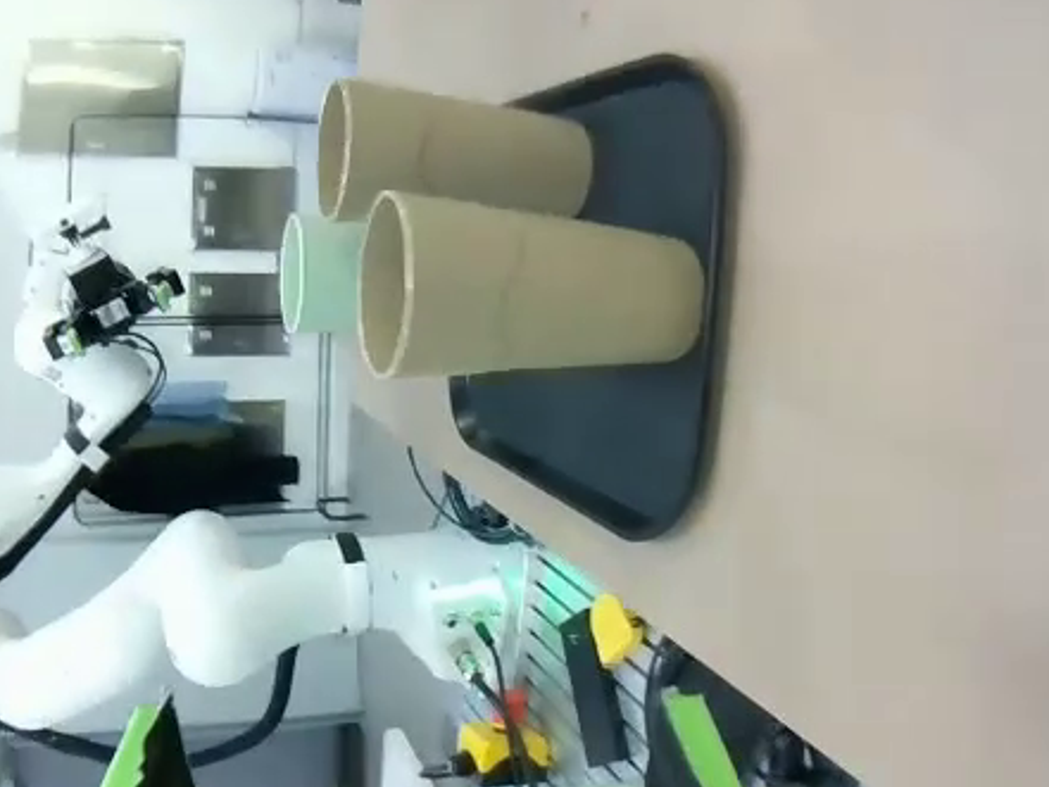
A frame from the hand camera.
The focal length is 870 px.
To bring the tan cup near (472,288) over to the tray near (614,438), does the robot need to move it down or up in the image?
down

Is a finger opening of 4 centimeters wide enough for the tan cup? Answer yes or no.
no

